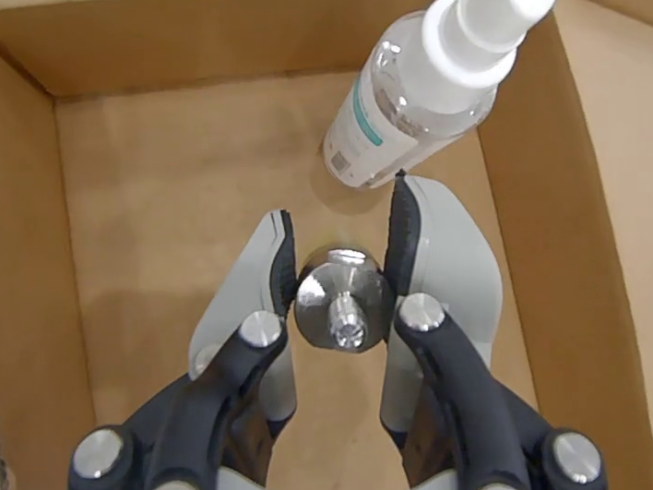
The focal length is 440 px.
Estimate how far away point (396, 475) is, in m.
0.209
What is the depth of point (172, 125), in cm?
20.9
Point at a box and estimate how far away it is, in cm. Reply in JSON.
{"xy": [645, 181], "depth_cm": 19.6}
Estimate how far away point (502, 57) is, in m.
0.108
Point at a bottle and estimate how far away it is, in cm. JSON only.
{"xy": [428, 83], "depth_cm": 11.8}
